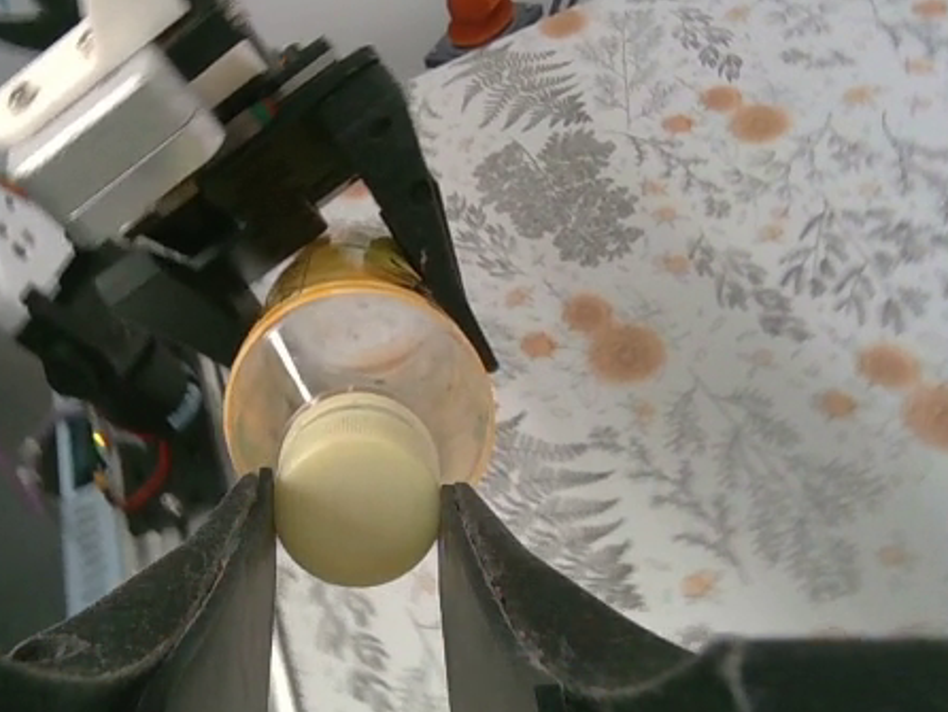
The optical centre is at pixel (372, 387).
hey, could you tell me where the bottle is compared to the gripper's fingertips? i'd like x, y, z in centimeters, with the camera's axes being x forward, y left, z up. [-0.3, 0.4, 1.4]
